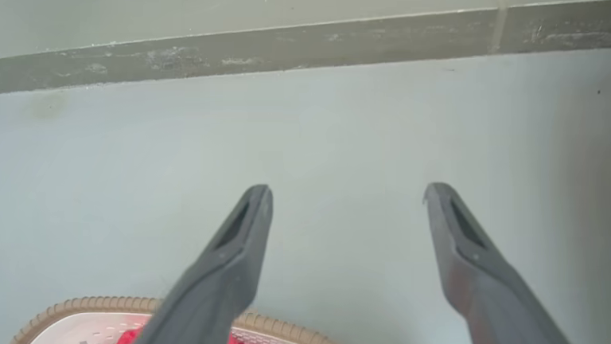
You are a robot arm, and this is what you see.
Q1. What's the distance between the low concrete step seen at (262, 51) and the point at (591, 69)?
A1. The low concrete step seen at (262, 51) and the point at (591, 69) sit about 39.4 centimetres from each other.

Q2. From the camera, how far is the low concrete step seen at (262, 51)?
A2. Judging by eye, the low concrete step seen at (262, 51) is 51.0 centimetres from the camera.

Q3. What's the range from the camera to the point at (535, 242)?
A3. The distance between the lens and the point at (535, 242) is 35.0 centimetres.

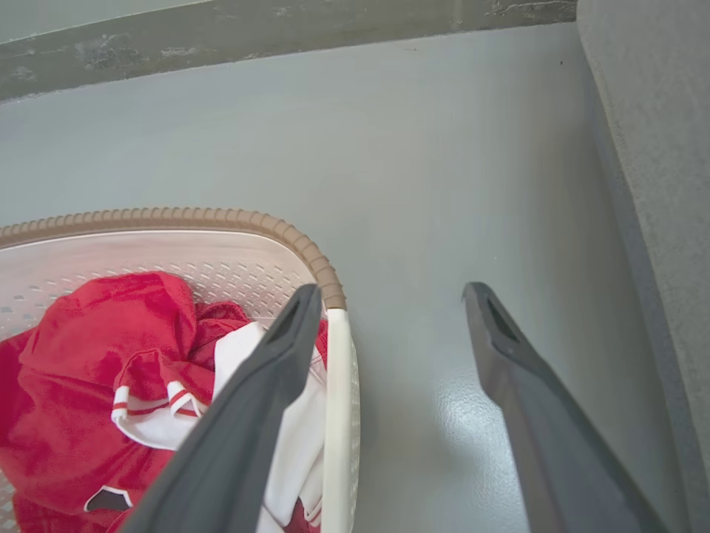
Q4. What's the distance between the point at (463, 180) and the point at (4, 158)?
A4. The point at (463, 180) and the point at (4, 158) sit about 58.8 centimetres from each other.

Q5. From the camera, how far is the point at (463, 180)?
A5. Judging by eye, the point at (463, 180) is 33.0 centimetres from the camera.

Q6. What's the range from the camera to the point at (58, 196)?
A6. The distance between the lens and the point at (58, 196) is 43.2 centimetres.

